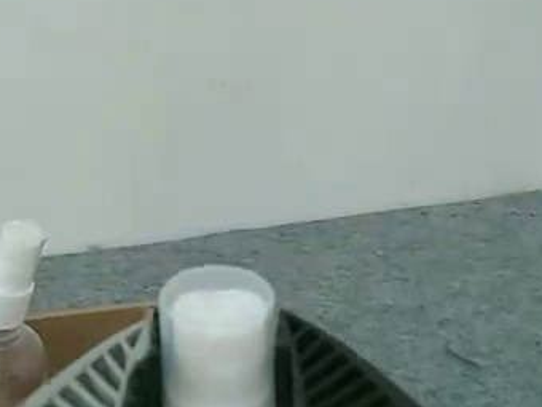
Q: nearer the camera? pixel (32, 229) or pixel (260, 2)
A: pixel (32, 229)
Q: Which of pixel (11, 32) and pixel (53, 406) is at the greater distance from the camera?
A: pixel (11, 32)
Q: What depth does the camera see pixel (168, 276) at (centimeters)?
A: about 55.0 cm
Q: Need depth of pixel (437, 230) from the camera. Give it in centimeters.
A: about 70.8 cm
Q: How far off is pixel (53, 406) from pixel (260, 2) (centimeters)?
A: about 50.7 cm
